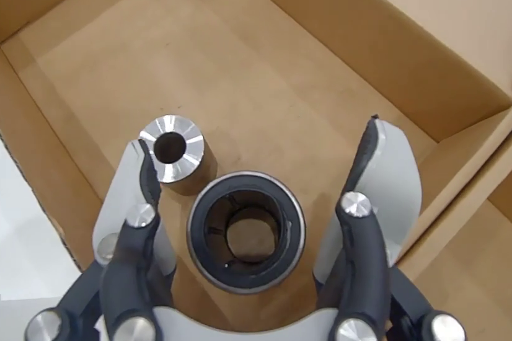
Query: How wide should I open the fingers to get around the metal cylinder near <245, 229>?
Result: 5.0 centimeters.
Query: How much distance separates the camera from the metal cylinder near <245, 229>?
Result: 19.0 centimeters.
